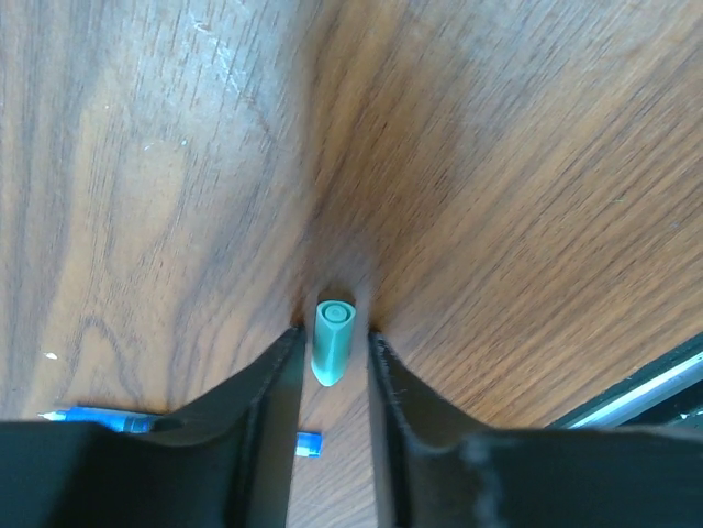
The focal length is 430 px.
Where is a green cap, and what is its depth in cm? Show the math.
Location: (335, 316)
Edge pixels: (313, 341), (350, 345)
Span in pixels = √((350 - 313)² + (345 - 341)²) = 37 px
Physical span ≈ 1.2 cm
Distance = focal length · physical span / span in pixels = 430 · 1.2 / 37 = 13.9 cm
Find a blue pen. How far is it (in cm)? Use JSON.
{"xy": [137, 424], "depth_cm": 18.6}
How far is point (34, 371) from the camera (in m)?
0.172
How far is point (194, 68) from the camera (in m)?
0.093
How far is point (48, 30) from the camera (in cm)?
8.9
